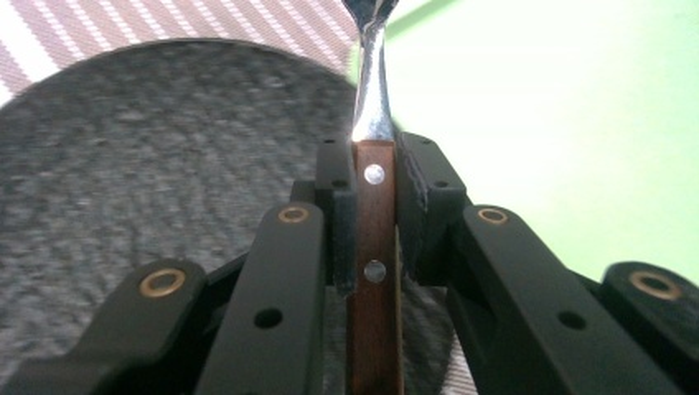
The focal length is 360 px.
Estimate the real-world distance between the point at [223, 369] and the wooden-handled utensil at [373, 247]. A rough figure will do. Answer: It comes to 0.06 metres.
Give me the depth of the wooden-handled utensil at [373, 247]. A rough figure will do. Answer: I'd say 0.10 metres.
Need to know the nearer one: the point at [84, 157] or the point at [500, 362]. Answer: the point at [500, 362]
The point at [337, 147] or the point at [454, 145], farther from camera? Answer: The point at [454, 145] is more distant.
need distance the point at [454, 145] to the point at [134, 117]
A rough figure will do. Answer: It comes to 0.15 metres.
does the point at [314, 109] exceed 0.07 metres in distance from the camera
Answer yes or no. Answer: Yes
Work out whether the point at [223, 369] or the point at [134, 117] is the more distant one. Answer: Probably the point at [134, 117].
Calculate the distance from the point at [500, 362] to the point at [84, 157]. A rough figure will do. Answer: Close to 0.17 metres.
